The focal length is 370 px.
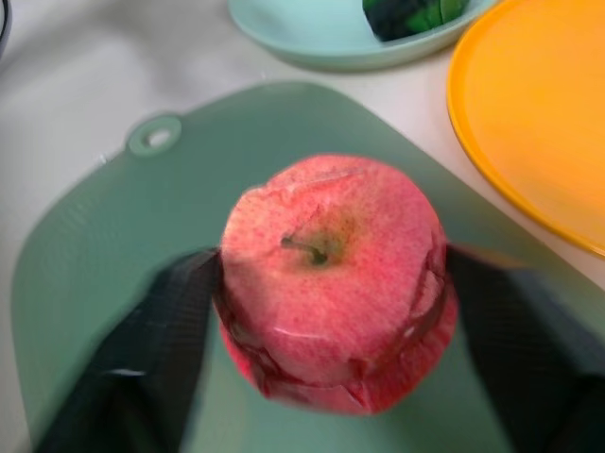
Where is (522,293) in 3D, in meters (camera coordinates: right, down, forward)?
(0.041, 0.013, 0.068)

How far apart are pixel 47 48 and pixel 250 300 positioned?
0.348 m

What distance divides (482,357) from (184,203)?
16.5cm

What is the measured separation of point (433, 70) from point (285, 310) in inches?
7.66

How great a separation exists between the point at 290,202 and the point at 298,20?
21.3cm

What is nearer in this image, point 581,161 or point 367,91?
point 581,161

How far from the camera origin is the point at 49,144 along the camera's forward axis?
25.1cm

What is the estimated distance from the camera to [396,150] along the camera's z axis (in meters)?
0.196

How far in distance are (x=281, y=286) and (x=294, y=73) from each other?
0.190m

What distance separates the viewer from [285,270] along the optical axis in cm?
9.2

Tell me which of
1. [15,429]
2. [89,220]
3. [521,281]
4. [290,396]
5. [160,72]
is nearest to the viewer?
[521,281]

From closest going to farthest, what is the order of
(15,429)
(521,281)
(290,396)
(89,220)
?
(521,281), (290,396), (15,429), (89,220)

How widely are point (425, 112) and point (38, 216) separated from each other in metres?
0.232

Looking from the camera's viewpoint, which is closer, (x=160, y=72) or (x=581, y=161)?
(x=581, y=161)

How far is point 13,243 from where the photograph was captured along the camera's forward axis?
0.692 feet

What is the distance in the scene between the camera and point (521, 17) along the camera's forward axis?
8.57 inches

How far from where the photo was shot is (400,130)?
20.3 cm

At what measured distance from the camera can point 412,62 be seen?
8.94 inches

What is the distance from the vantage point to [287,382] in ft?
0.298

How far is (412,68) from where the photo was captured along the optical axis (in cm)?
22.4

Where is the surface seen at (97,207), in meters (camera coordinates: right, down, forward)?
(-0.115, -0.011, 0.214)

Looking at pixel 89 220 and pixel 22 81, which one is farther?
pixel 22 81

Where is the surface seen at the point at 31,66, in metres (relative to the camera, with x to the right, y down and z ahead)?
(-0.221, -0.133, 0.307)
